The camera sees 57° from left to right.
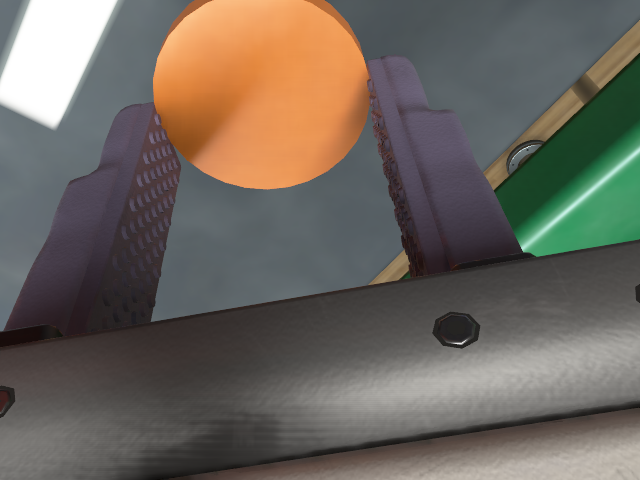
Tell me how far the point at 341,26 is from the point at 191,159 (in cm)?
5.1

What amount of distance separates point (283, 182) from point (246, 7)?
0.05 metres

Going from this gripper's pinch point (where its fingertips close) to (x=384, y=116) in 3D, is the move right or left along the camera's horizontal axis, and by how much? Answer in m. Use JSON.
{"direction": "right", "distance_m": 0.026}

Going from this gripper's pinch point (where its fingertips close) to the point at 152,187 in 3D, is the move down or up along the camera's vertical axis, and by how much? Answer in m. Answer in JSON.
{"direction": "down", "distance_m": 0.020}

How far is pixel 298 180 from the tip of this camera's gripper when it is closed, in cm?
1.9

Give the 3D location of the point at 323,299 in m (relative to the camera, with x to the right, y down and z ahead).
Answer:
(0.000, 0.007, 0.067)

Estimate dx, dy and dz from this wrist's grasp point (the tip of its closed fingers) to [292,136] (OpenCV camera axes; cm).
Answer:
(0.6, 0.5, 0.1)

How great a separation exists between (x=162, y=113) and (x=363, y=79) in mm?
49

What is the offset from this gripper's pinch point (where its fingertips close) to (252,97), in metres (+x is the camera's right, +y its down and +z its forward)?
(-0.003, -0.003, -0.007)

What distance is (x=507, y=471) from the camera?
0.05 metres

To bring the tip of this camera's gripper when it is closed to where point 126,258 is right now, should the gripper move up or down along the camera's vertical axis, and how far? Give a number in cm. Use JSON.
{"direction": "down", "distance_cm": 3.5}

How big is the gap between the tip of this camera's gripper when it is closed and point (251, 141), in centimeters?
0.8

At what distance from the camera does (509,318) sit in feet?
0.20

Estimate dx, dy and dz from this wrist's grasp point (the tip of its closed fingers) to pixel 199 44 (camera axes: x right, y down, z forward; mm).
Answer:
(-14, -13, -16)

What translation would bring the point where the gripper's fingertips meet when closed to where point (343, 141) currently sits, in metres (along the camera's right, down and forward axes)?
(0.019, 0.006, 0.002)

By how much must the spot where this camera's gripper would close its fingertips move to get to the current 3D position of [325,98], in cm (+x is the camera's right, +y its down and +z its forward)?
(1.4, -0.3, -0.6)

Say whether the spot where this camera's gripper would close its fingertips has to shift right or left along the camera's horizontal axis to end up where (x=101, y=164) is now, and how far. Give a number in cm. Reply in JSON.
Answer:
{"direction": "left", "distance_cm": 3.4}

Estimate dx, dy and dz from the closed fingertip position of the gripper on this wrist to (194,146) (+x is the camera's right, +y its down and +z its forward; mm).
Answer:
(-19, 8, 1)

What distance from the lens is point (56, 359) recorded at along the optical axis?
0.07 meters

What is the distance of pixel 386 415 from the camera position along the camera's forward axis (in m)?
0.06
